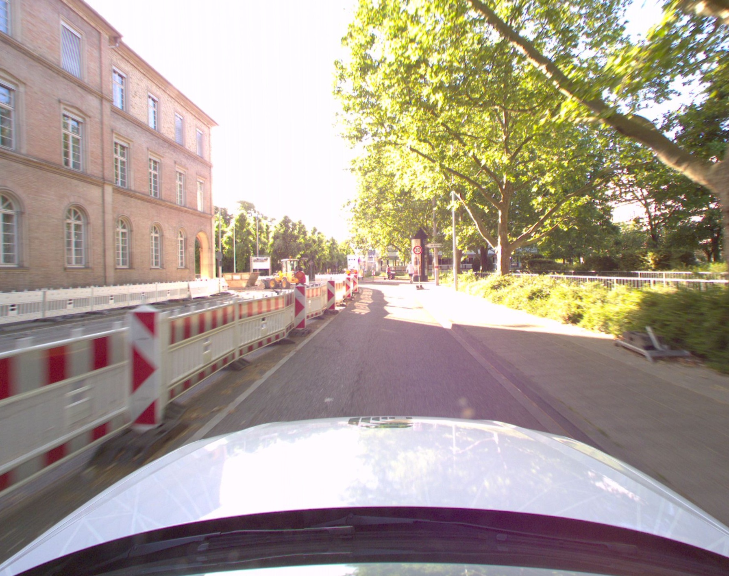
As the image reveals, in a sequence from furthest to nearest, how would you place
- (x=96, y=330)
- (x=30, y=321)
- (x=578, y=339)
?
1. (x=30, y=321)
2. (x=96, y=330)
3. (x=578, y=339)

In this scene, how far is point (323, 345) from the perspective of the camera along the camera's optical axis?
827 centimetres

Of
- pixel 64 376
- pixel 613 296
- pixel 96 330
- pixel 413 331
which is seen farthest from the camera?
pixel 96 330

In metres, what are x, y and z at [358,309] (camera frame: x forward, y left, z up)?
(15.62, 0.19, -0.82)

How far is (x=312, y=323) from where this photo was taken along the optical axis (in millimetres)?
11653

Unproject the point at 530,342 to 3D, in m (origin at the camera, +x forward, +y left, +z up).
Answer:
(7.29, -3.10, -0.99)

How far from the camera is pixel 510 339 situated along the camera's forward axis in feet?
25.3

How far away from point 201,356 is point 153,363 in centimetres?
157

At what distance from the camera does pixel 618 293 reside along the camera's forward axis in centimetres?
862

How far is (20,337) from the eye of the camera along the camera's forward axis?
1144cm

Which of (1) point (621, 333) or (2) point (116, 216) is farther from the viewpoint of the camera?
(2) point (116, 216)

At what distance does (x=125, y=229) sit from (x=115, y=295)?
247 inches

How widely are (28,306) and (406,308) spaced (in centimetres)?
1274

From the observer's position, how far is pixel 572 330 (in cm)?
815

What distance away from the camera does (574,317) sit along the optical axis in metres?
9.07

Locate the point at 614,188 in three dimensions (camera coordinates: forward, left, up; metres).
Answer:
(18.73, -12.28, 4.82)

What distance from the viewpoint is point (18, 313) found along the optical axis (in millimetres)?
12709

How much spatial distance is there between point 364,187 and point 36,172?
23911 mm

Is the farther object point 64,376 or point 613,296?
point 613,296

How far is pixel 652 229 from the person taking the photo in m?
19.7

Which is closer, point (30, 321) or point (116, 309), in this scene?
point (30, 321)

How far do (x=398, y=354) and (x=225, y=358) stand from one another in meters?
2.98

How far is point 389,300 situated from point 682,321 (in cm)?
1449
